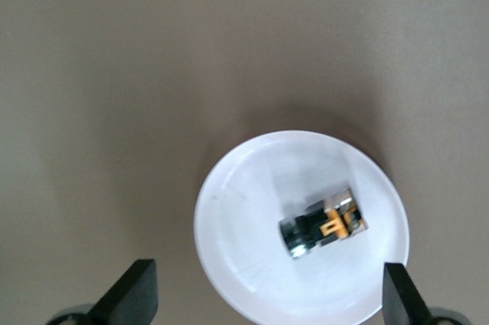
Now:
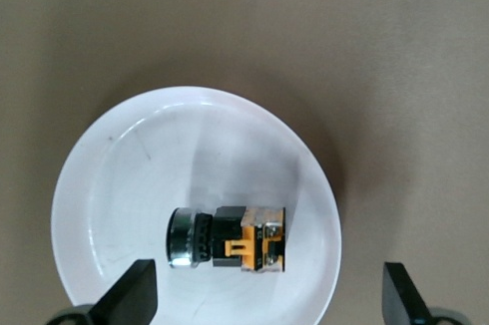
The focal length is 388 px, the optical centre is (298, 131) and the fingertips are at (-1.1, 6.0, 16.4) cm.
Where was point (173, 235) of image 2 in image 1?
[286, 238]
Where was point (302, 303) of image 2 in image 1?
[392, 245]
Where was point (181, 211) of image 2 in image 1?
[283, 222]
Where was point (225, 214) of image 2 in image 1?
[312, 210]
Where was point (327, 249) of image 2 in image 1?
[391, 202]
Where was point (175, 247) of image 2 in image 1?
[291, 245]
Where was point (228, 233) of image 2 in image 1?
[319, 221]
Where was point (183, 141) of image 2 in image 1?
[261, 176]
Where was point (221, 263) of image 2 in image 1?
[325, 242]
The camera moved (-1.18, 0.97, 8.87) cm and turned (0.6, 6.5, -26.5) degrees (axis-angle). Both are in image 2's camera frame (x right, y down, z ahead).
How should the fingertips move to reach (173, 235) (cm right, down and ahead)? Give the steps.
In image 1: (286, 238)
Lens distortion: small
With the camera's turn undone = (286, 238) rotated by (-0.6, -6.5, 26.5) degrees = (194, 217)
Disparity in x = 194 − 173 = 21 px
Pixels from centre = 194 − 298 = -104 px
Depth = (focal length × move right − pixels from centre × move ahead) / disparity = (388 × (-1.18) − (-104) × 8.87) / 21 = (-457.84 − (-922.48)) / 21 = 464.64 / 21 = 22.1 cm
Right of the camera = (x − centre x) × depth / focal length = (173 − 298) × 22.1 / 388 = -7.1 cm
Down from the camera = (y − centre y) × depth / focal length = (235 − 131) × 22.1 / 388 = 5.9 cm
Offset = (right, down, depth) − fingertips = (-7.1, 5.9, 22.1) − (-1.1, 6.0, 16.4) = (-6.0, -0.1, 5.7) cm
Would the fingertips close on that exact spot? no
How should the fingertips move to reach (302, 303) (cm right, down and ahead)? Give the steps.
In image 1: (392, 245)
Lens distortion: small
With the camera's turn undone = (392, 245) rotated by (-0.6, -6.5, 26.5) degrees = (288, 268)
Disparity in y = 268 − 303 = -35 px
Pixels from centre = 268 − 131 = 137 px
Depth = (focal length × move down − pixels from centre × move ahead) / disparity = (388 × 0.97 − 137 × 8.87) / (-35) = (376.36 − 1215.19) / (-35) = -838.83 / (-35) = 24.0 cm
Right of the camera = (x − centre x) × depth / focal length = (302 − 298) × 24.0 / 388 = 0.2 cm
Down from the camera = (y − centre y) × depth / focal length = (303 − 131) × 24.0 / 388 = 10.6 cm
Offset = (right, down, depth) − fingertips = (0.2, 10.6, 24.0) − (-1.1, 6.0, 16.4) = (1.3, 4.6, 7.6) cm
Would the fingertips close on that exact spot? no
